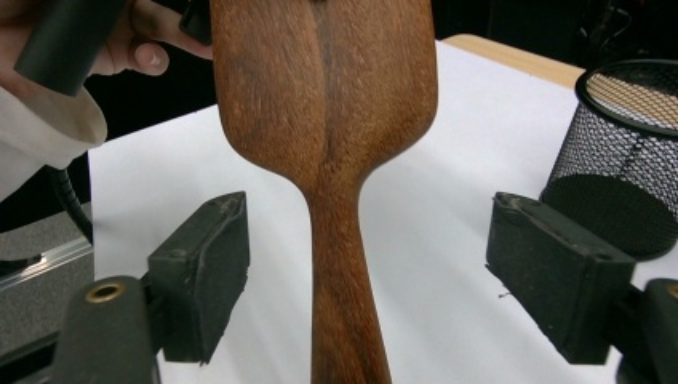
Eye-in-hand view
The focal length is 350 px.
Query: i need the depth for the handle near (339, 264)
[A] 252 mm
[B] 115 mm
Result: [B] 115 mm
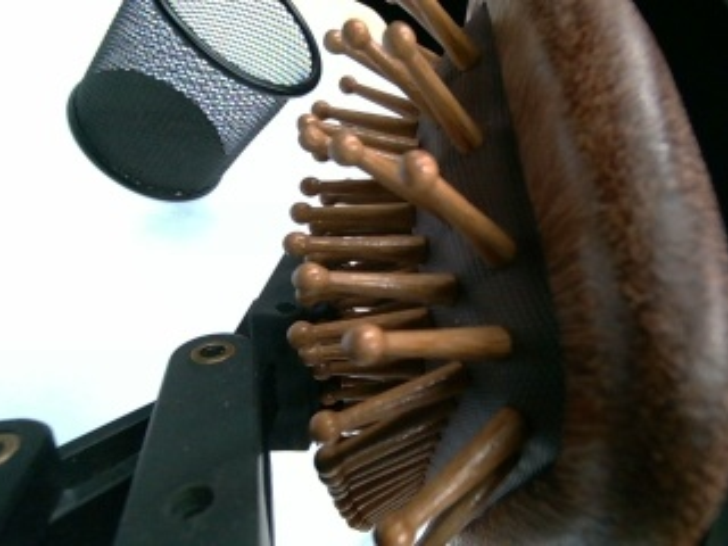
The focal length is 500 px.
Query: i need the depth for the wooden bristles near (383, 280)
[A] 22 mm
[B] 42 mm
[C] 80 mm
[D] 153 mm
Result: [C] 80 mm
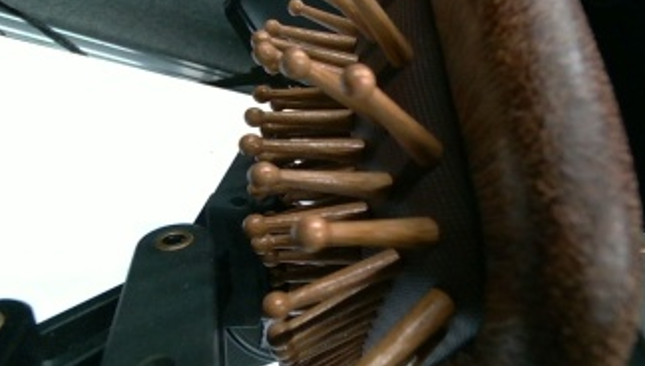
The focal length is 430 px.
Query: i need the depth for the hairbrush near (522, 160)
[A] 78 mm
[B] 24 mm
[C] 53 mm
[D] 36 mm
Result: [C] 53 mm
